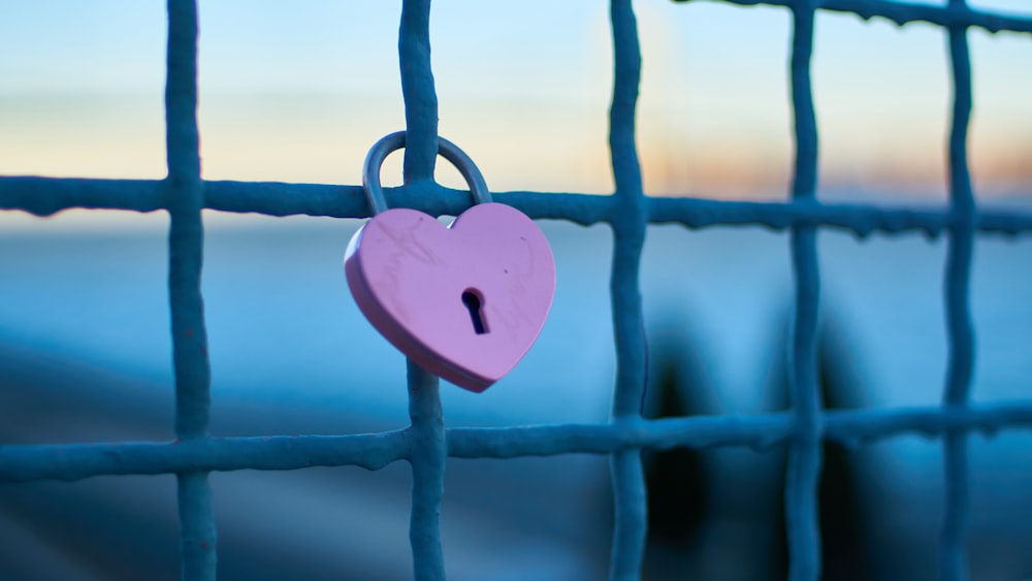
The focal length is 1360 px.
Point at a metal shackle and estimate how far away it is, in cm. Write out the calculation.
Position in the image: (442, 150)
Edge pixels: (362, 168), (479, 171)
Size in the image = √((479 − 362)² + (171 − 168)²) = 117 px
True size ≈ 2.4 cm
Depth = focal length × true size / size in the image = 1360 × 2.4 / 117 = 27.9 cm
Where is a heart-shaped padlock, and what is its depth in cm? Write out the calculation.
Position in the image: (451, 279)
Edge pixels: (362, 173), (519, 359)
Size in the image = √((519 − 362)² + (359 − 173)²) = 243 px
True size ≈ 4.7 cm
Depth = focal length × true size / size in the image = 1360 × 4.7 / 243 = 26.3 cm
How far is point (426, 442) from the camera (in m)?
0.285
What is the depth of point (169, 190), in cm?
26.5
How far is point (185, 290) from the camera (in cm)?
26.6
